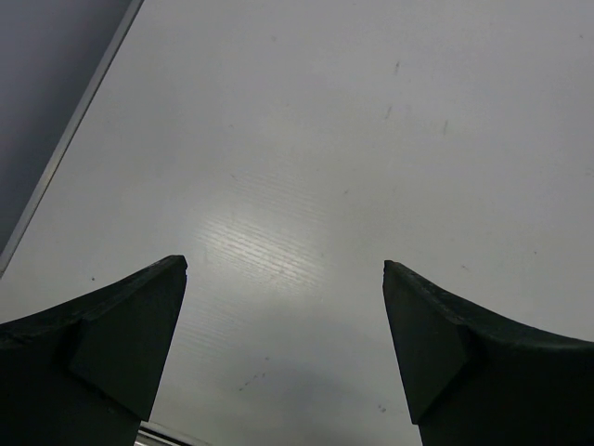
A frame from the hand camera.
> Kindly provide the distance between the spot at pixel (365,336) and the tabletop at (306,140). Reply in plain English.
21cm
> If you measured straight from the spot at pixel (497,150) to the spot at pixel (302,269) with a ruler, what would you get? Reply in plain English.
Roughly 25cm in a straight line.
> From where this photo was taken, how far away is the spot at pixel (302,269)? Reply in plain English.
36cm or so.
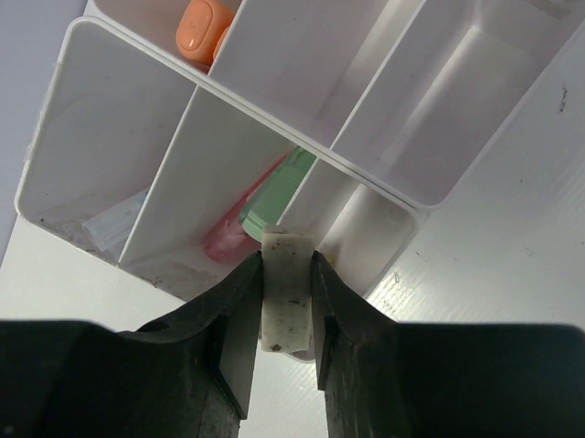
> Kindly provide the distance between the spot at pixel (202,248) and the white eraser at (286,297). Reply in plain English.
9cm
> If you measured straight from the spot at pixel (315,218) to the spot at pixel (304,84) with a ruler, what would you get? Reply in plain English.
Roughly 7cm in a straight line.
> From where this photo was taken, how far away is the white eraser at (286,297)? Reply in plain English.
14cm or so.
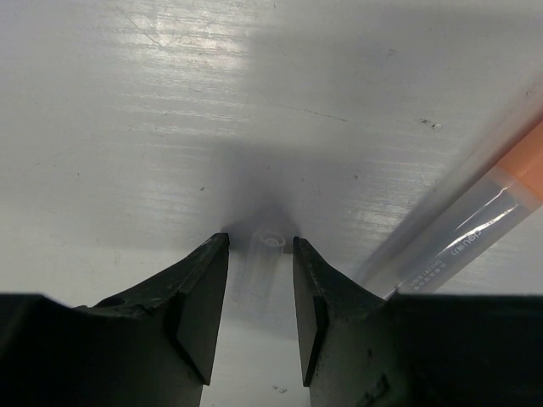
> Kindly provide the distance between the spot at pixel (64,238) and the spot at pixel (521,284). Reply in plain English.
21cm
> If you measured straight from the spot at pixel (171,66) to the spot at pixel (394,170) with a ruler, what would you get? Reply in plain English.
Roughly 10cm in a straight line.
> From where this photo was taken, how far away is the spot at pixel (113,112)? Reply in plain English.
13cm or so.
